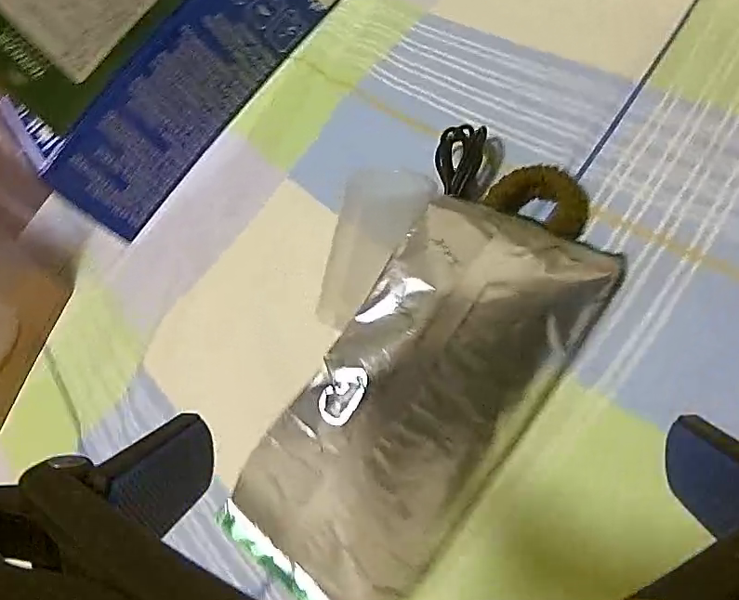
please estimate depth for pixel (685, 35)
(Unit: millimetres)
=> 319
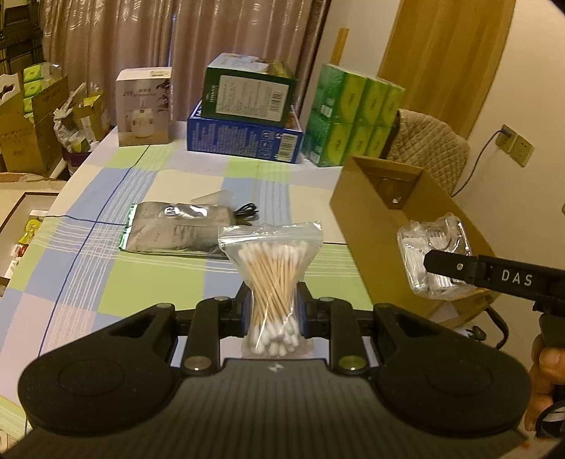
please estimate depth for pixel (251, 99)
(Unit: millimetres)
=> 542
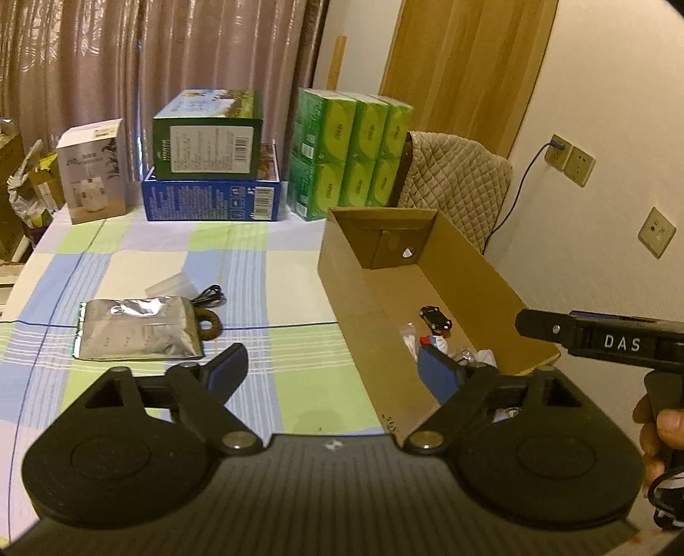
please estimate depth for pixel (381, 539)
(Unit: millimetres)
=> 36
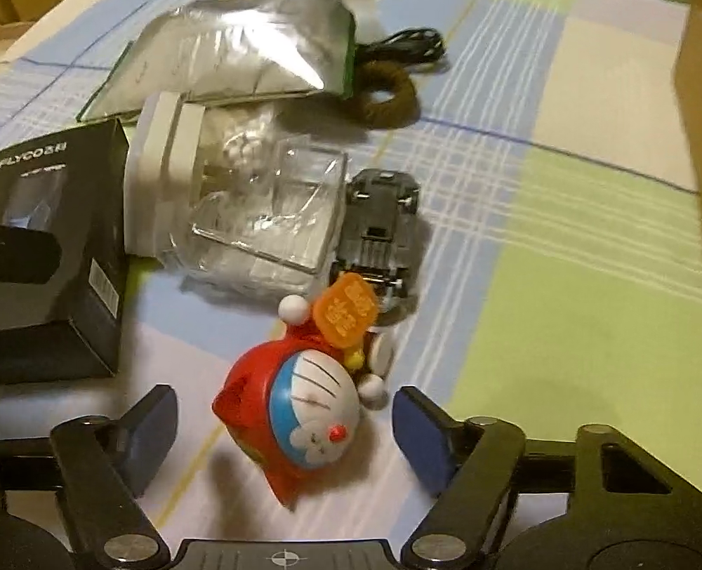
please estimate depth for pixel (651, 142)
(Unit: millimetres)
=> 273
